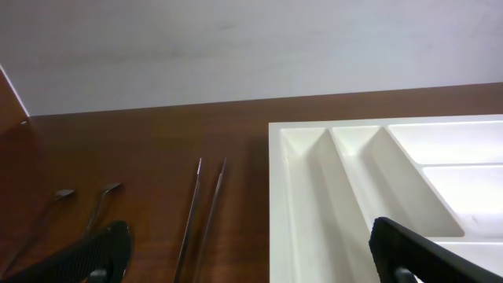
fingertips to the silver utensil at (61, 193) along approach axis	22.5 cm
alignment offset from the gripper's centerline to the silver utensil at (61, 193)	27.6 cm left, 15.6 cm down
